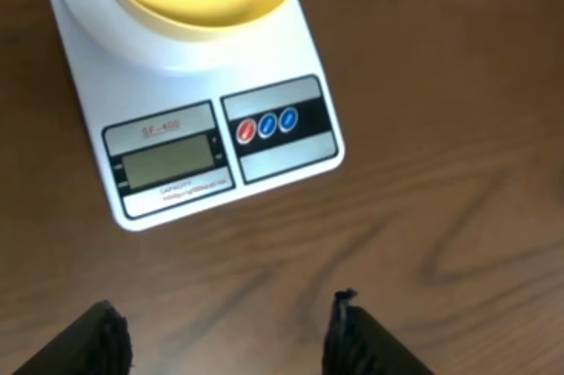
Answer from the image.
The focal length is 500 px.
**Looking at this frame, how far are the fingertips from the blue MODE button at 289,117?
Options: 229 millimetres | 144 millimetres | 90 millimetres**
229 millimetres

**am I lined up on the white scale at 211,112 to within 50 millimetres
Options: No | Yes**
Yes

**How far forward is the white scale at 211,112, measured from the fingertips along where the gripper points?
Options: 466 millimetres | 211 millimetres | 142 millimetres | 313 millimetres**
211 millimetres

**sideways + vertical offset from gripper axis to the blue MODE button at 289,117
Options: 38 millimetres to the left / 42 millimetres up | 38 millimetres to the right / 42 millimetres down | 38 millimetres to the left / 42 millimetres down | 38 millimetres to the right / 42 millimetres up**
38 millimetres to the right / 42 millimetres down

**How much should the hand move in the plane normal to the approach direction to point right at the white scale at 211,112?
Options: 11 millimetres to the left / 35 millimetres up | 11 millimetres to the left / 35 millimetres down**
11 millimetres to the left / 35 millimetres down

